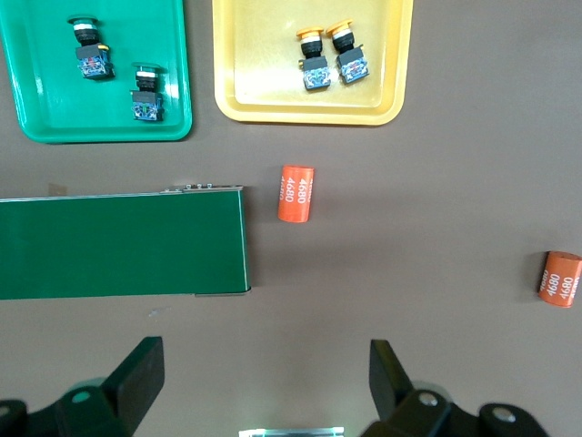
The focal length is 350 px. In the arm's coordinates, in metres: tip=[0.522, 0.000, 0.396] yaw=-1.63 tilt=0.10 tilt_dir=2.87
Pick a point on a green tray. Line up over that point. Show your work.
Green tray: pixel (170, 241)
Going straight down, the gripper lands at: (288, 208)
Error right in the picture ≈ -0.167 m
Error up in the picture ≈ -0.040 m
Picture right, in the arm's axes = (cos(yaw), sin(yaw)) = (cos(-1.63), sin(-1.63)) = (-0.059, -0.998)
Picture up, in the arm's axes = (-sin(yaw), cos(yaw)) = (0.998, -0.059)
Move = error right × picture right + error up × picture up = -0.167 × (-0.059, -0.998) + (-0.040) × (0.998, -0.059) = (-0.030, 0.169) m
New position = tip + move = (0.522, 0.000) + (-0.030, 0.169) = (0.492, 0.169) m
Length of the move = √((-0.030)² + 0.169²) = 0.172 m
Lined up before moving (within 0.02 m)? 0.172 ≥ 0.02, so no
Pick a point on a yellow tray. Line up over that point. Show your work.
Yellow tray: pixel (259, 86)
Going straight down, the gripper lands at: (288, 208)
Error right in the picture ≈ -0.040 m
Error up in the picture ≈ 0.177 m
Picture right, in the arm's axes = (cos(yaw), sin(yaw)) = (cos(-1.63), sin(-1.63)) = (-0.059, -0.998)
Picture up, in the arm's axes = (-sin(yaw), cos(yaw)) = (0.998, -0.059)
Move = error right × picture right + error up × picture up = -0.040 × (-0.059, -0.998) + 0.177 × (0.998, -0.059) = (0.179, 0.029) m
New position = tip + move = (0.522, 0.000) + (0.179, 0.029) = (0.701, 0.029) m
Length of the move = √(0.179² + 0.029²) = 0.181 m
Lined up before moving (within 0.02 m)? 0.181 ≥ 0.02, so no
